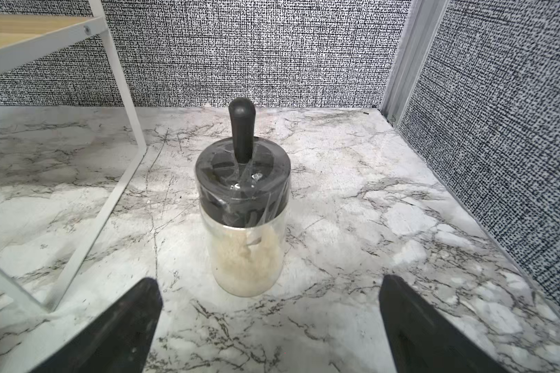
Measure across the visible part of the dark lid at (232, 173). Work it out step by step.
Physical size ≈ 5.9 cm
Edges: (200, 195), (276, 144)
Size in pixels = √((276 − 200)² + (195 − 144)²) = 92 px
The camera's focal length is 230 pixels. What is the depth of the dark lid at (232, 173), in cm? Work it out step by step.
Distance from the camera = focal length × physical size / size in pixels = 230 × 5.9 / 92 = 14.8 cm
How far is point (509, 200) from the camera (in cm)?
29.2
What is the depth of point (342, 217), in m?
0.26
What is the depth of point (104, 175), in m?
0.30
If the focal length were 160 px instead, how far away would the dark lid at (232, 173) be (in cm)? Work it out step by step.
Distance from the camera = focal length × physical size / size in pixels = 160 × 5.9 / 92 = 10.3 cm
